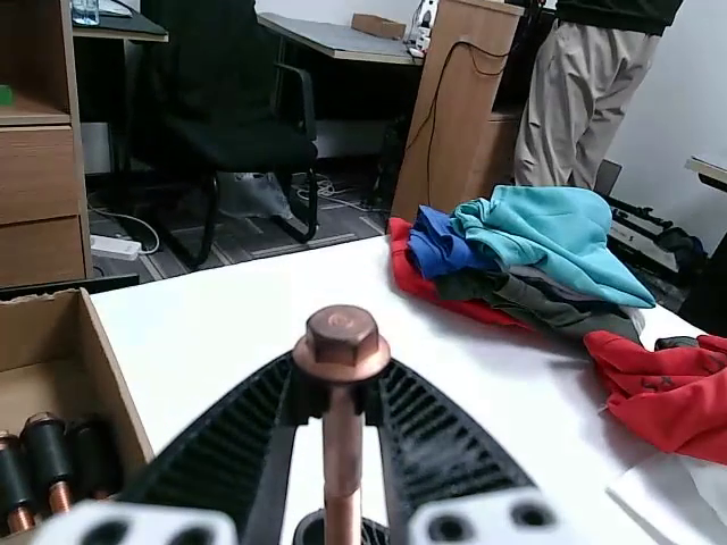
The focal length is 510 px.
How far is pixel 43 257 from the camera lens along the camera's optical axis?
111.6 cm

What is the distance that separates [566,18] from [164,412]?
68.43 inches

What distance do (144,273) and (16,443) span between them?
1.50m

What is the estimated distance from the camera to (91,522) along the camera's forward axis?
0.07m

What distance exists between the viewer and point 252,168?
5.570 feet

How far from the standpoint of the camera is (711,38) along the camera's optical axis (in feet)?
6.56

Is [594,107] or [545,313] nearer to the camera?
[545,313]

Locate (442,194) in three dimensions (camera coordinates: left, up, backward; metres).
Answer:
(-0.305, 0.304, -2.007)

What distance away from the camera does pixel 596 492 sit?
0.32m

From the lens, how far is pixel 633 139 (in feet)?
7.65

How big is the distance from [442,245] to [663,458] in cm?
23.2

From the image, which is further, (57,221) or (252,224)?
(252,224)

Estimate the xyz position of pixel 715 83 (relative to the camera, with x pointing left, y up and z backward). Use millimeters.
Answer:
(-1383, 746, -2017)

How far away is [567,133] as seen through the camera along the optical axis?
1.74 meters

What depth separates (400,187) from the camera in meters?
2.20

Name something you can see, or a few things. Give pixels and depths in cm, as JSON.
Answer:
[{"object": "copper bolt", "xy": [342, 342], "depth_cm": 11.7}]

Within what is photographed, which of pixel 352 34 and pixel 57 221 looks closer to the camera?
pixel 57 221

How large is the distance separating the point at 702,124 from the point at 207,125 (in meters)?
1.95
